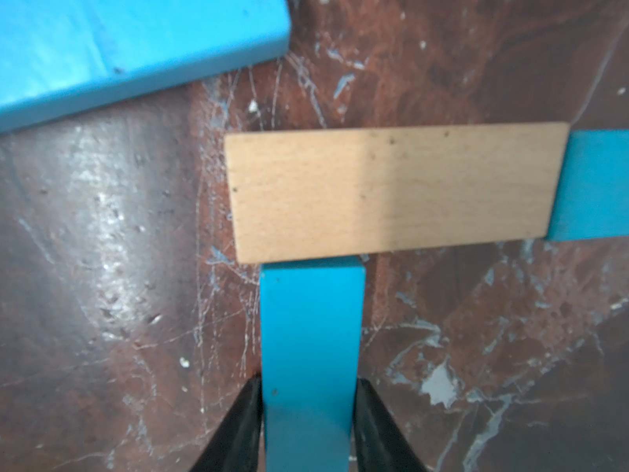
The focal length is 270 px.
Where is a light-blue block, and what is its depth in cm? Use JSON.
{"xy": [312, 292], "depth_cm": 7.3}
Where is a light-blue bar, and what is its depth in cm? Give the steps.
Pixel: (609, 185)
Endpoints: (618, 131), (620, 235)
Size in the image = sqrt((620 - 618)^2 + (235 - 131)^2) = 104 px
Physical size: about 3.0 cm
Depth = focal length * physical size / size in the image = 270 * 3.0 / 104 = 7.8 cm
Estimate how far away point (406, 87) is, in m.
0.08
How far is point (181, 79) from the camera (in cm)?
6.3
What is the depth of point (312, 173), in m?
0.06
